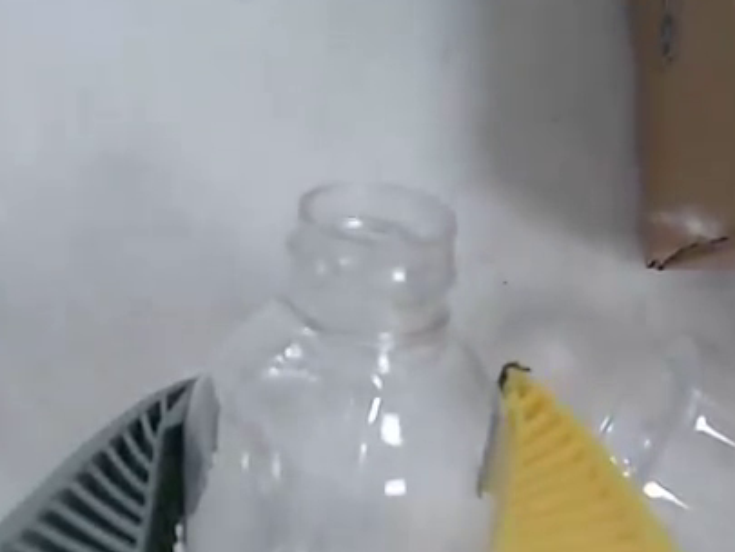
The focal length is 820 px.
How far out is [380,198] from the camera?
186 mm

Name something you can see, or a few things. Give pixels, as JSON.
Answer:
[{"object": "uncapped clear plastic bottle", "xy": [371, 267]}]

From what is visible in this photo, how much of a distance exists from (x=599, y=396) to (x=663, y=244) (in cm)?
3.5

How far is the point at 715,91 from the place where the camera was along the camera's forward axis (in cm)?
13.9

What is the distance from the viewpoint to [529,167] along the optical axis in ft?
0.613

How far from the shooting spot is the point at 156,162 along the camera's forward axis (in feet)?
0.614

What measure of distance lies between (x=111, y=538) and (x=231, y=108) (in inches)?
4.66

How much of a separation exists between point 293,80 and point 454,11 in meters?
0.041

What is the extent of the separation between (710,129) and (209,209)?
103 millimetres

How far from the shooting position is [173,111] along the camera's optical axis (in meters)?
0.189

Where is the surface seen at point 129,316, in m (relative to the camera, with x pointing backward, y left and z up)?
(-0.182, 0.054, -0.009)

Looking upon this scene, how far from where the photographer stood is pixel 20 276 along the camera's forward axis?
7.24 inches

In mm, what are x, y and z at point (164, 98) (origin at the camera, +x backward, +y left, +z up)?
(-189, 48, 42)

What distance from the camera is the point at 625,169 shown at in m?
0.187

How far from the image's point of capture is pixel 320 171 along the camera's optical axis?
0.613ft
